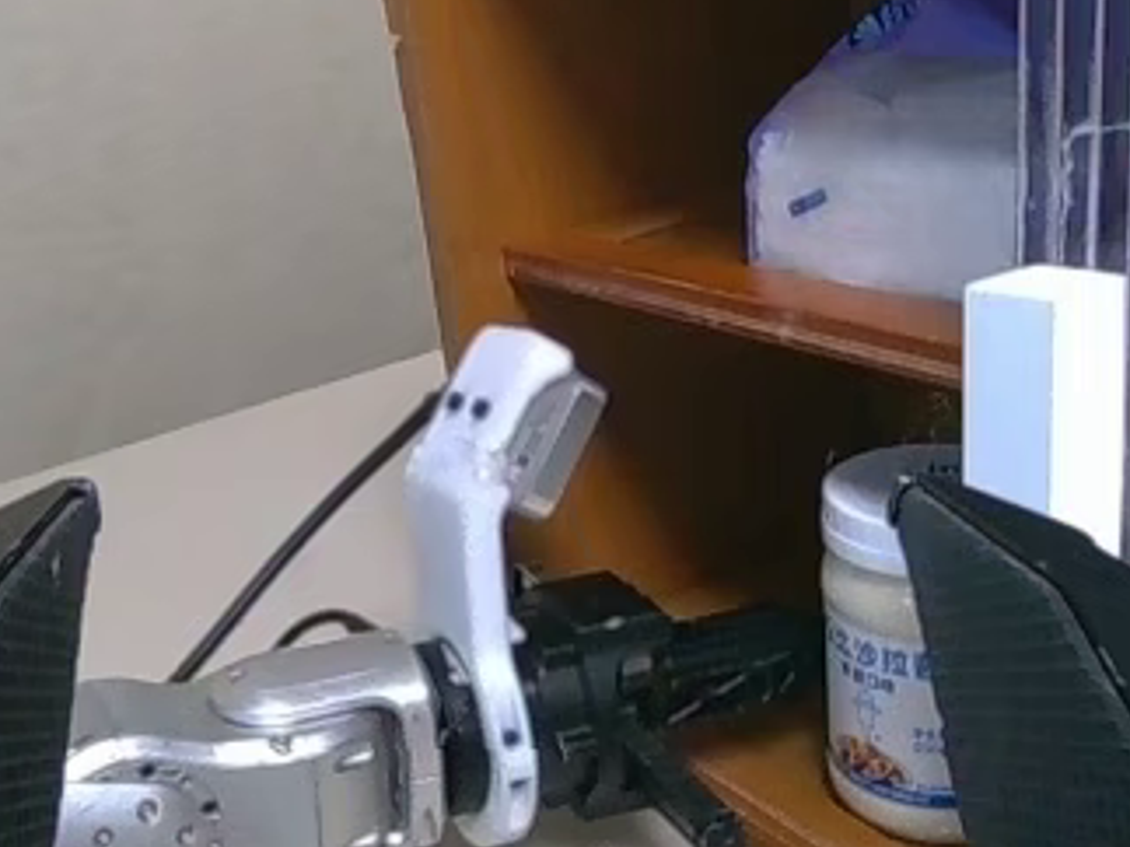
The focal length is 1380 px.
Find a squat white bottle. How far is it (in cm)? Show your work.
Location: (886, 743)
Edge pixels: (892, 449), (892, 831)
Span in pixels = 831 - 449 = 382 px
Physical span ≈ 9.5 cm
Depth = focal length * physical span / span in pixels = 1380 * 9.5 / 382 = 34.3 cm
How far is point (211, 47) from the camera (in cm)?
92.3
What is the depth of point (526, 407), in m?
0.340
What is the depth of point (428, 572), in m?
0.357
